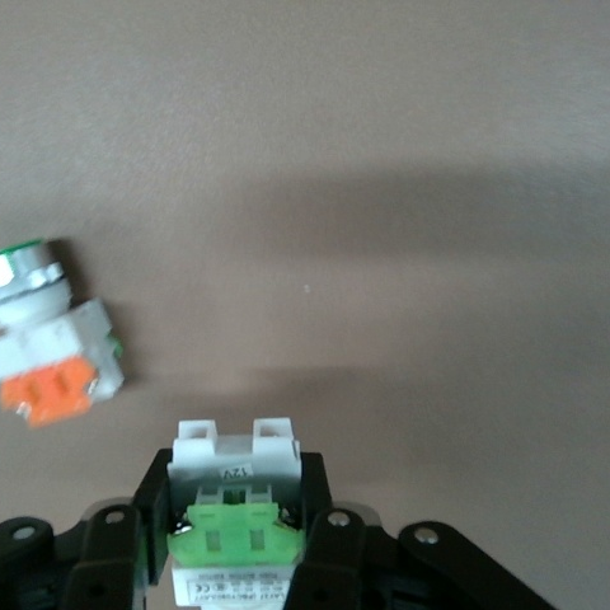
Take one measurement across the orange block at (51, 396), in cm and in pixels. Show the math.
Real span: about 2.0 cm
Endpoints: (42, 368), (59, 420)
Span in pixels = sqrt((59 - 42)^2 + (420 - 368)^2) = 55 px
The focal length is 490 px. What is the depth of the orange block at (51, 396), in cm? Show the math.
Distance from the camera = focal length * real span / span in pixels = 490 * 2.0 / 55 = 17.8 cm
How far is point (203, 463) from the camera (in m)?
0.14
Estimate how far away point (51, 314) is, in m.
0.17
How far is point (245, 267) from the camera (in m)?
0.18
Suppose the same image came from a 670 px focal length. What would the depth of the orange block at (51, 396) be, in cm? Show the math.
Distance from the camera = focal length * real span / span in pixels = 670 * 2.0 / 55 = 24.4 cm
